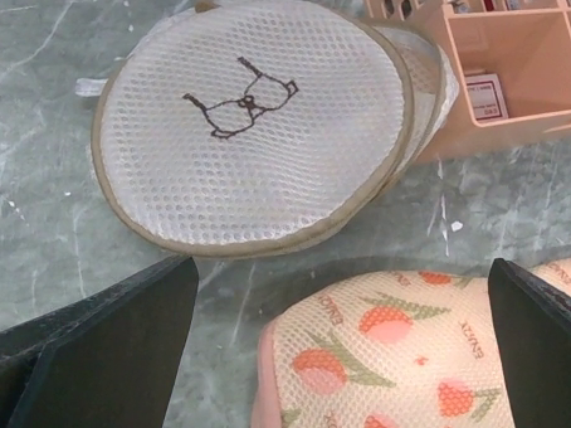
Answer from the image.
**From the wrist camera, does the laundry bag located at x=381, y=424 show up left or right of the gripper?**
right

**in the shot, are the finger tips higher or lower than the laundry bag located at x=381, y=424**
higher

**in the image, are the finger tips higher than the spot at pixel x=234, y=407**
yes

